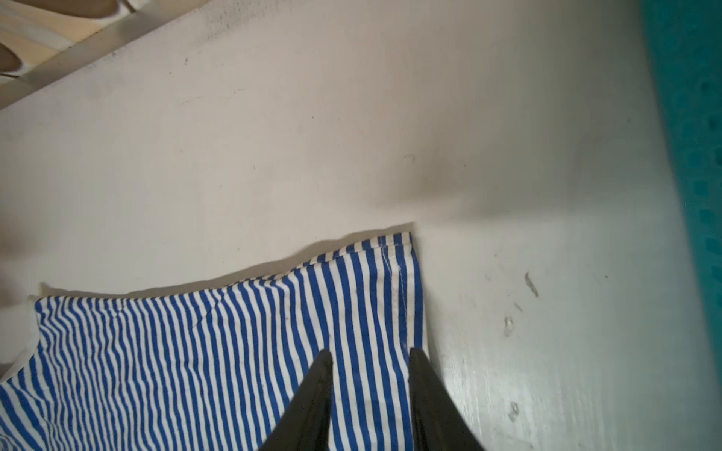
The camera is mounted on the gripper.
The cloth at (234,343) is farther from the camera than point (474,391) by 1.6 in.
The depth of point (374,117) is 5.7 in.
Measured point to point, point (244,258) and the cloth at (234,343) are 2.4 in apart.
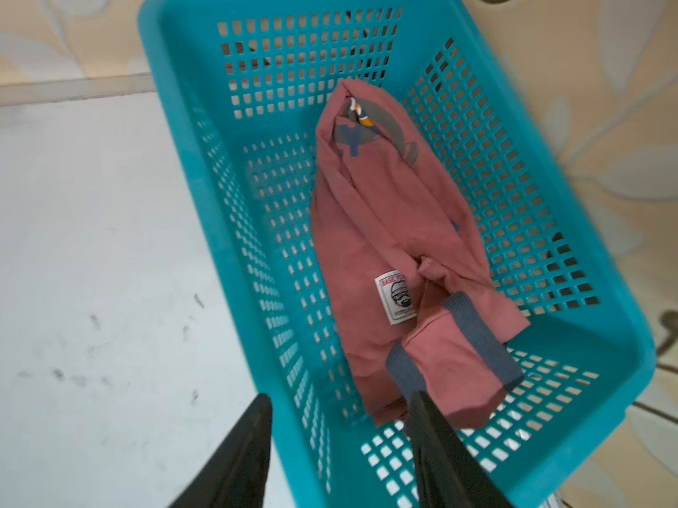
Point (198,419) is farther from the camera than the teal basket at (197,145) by 2.0 in.
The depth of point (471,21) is 9.1 in.
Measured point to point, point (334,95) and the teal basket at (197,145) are 4.8 in apart.
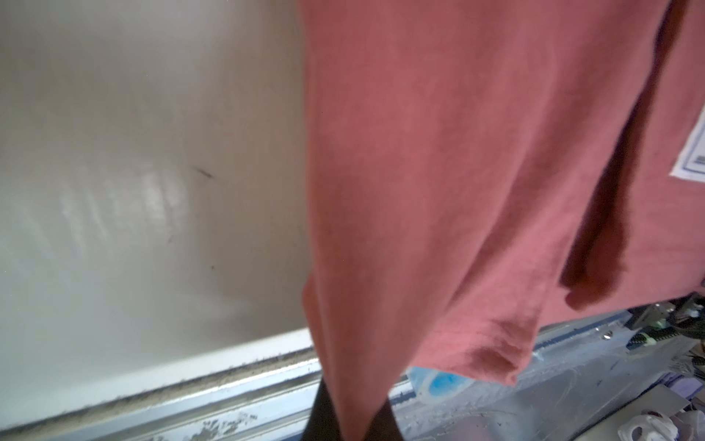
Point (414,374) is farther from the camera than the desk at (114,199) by 3.1 in.
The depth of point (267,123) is 2.6 in.
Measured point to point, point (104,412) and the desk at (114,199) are 3.4 in apart.
